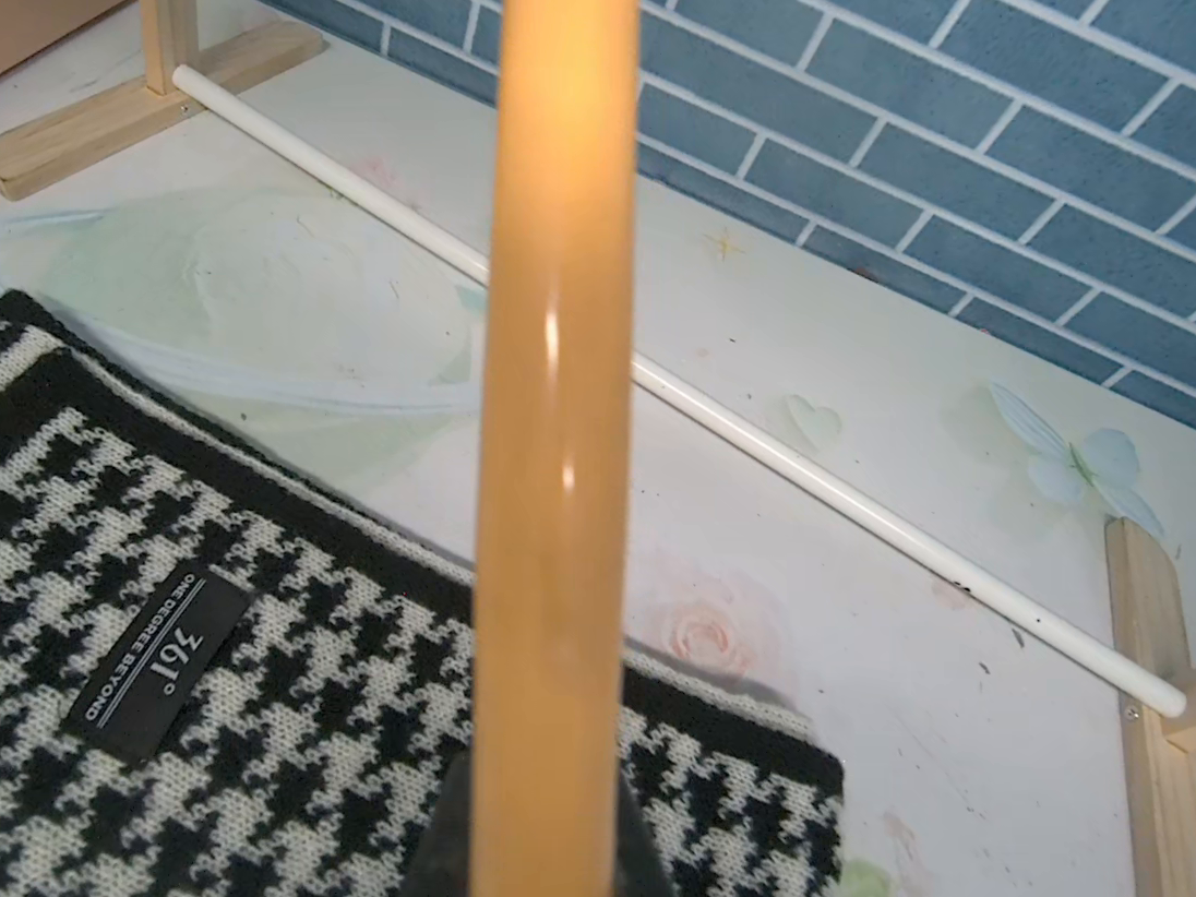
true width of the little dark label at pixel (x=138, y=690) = 1.1 in
